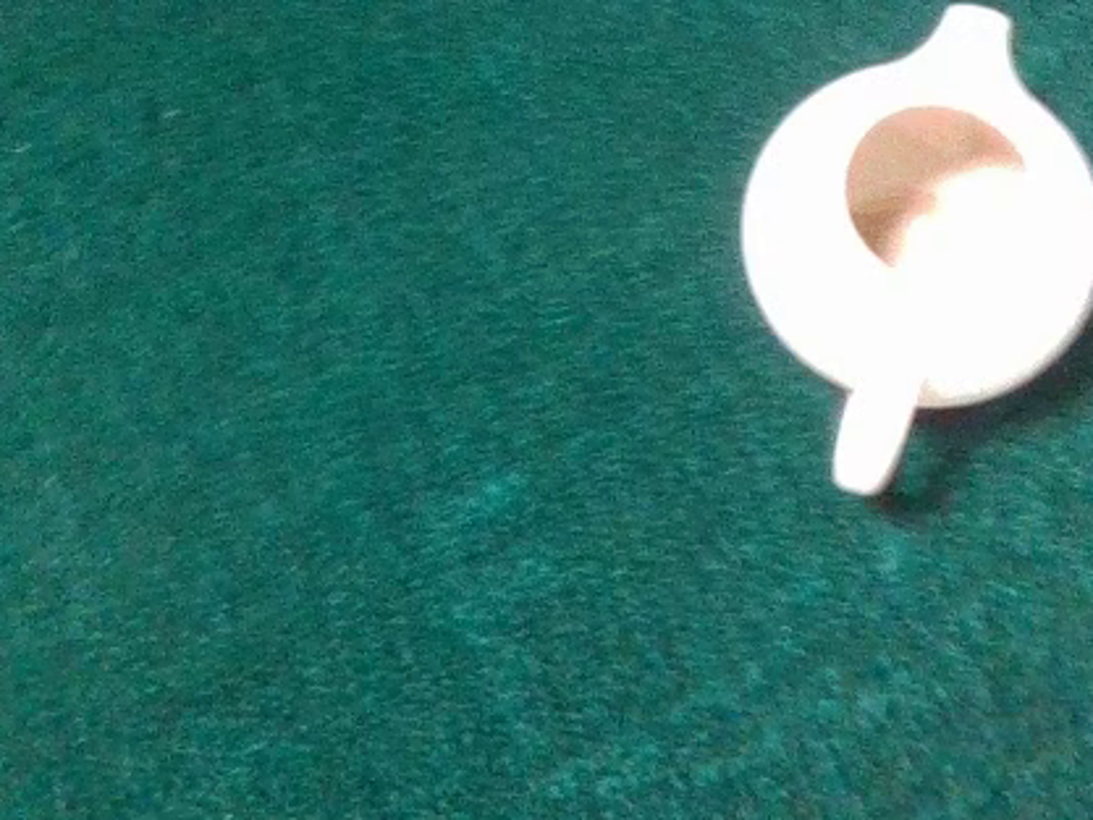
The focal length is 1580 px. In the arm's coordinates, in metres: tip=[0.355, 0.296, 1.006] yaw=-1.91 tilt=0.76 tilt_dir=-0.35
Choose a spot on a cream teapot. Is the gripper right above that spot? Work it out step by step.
Cream teapot: at (923, 244)
Going straight down, the gripper lands at: (551, 785)
Gap right in the image ≈ 0.103 m
Gap up in the image ≈ 0.138 m
Image right, in the arm's axes = (cos(yaw), sin(yaw)) = (cos(-1.91), sin(-1.91)) = (-0.333, -0.943)
Image up, in the arm's axes = (-sin(yaw), cos(yaw)) = (0.943, -0.333)
Move = gap right × image right + gap up × image up = 0.103 × (-0.333, -0.943) + 0.138 × (0.943, -0.333) = (0.096, -0.143) m
Goal = tip + move = (0.355, 0.296) + (0.096, -0.143) = (0.451, 0.153) m
Distance to move = √(0.096² + (-0.143)²) = 0.172 m
Lined up (within 0.02 m)? 0.172 ≥ 0.02, so no
